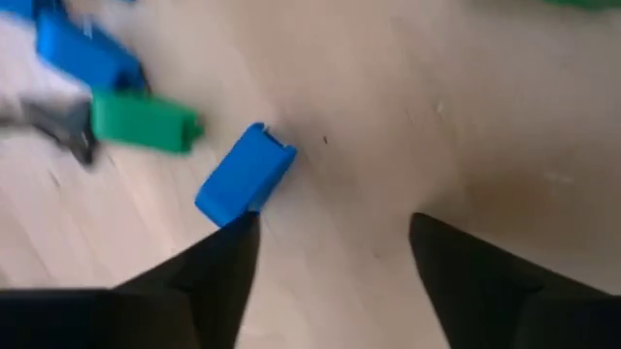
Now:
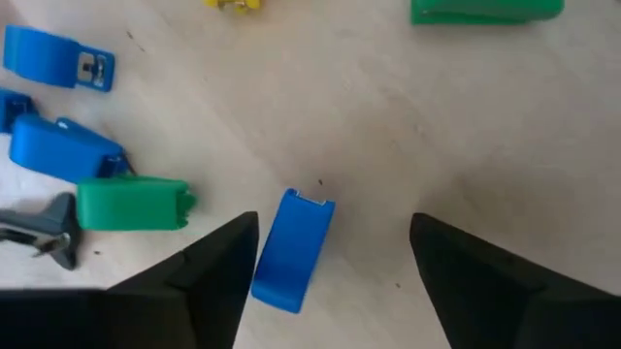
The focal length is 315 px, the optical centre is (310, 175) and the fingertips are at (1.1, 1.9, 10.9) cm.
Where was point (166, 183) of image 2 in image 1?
[175, 110]
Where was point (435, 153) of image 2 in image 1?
[447, 143]
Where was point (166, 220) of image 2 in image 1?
[171, 142]
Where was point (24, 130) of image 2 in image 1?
[50, 30]
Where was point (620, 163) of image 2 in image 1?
out of view
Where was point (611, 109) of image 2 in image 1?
out of view
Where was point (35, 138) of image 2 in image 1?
[60, 39]
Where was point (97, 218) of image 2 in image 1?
[109, 128]
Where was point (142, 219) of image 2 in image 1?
[148, 139]
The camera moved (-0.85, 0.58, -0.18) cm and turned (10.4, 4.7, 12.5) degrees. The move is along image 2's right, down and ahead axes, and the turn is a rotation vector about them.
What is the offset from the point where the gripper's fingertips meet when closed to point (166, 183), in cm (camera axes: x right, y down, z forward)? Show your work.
Match in image 1: (175, 110)
Lens distortion: small
With the camera's turn undone = (175, 110) rotated by (-10.4, -4.7, -12.5) degrees = (140, 200)
Disparity in x = 140 − 166 = -26 px
Pixels from centre = 140 − 310 = -170 px
Depth = (focal length × move right − pixels from centre × move ahead) / disparity = (315 × (-0.85) − (-170) × (-0.18)) / (-26) = (-267.75 − 30.6) / (-26) = -298.35 / (-26) = 11.5 cm
Right of the camera = (x − centre x) × depth / focal length = (166 − 310) × 11.5 / 315 = -5.3 cm
Down from the camera = (y − centre y) × depth / focal length = (183 − 175) × 11.5 / 315 = 0.3 cm
From the fingertips = (right, down, depth) − fingertips = (-5.3, 0.3, 11.5) − (1.1, 1.9, 10.9) = (-6.4, -1.6, 0.6) cm
If I closed now, would that point be between the fingertips? no
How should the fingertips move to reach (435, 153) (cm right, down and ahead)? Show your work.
Match in image 1: (447, 143)
Lens distortion: small
With the camera's turn undone = (447, 143) rotated by (-10.4, -4.7, -12.5) degrees = (413, 175)
Disparity in x = 413 − 435 = -22 px
Pixels from centre = 413 − 310 = 103 px
Depth = (focal length × move right − pixels from centre × move ahead) / disparity = (315 × (-0.85) − 103 × (-0.18)) / (-22) = (-267.75 − (-18.54)) / (-22) = -249.21 / (-22) = 11.3 cm
Right of the camera = (x − centre x) × depth / focal length = (435 − 310) × 11.3 / 315 = 4.5 cm
Down from the camera = (y − centre y) × depth / focal length = (153 − 175) × 11.3 / 315 = -0.8 cm
From the fingertips = (right, down, depth) − fingertips = (4.5, -0.8, 11.3) − (1.1, 1.9, 10.9) = (3.4, -2.7, 0.4) cm
If I closed now, would that point be between the fingertips? no
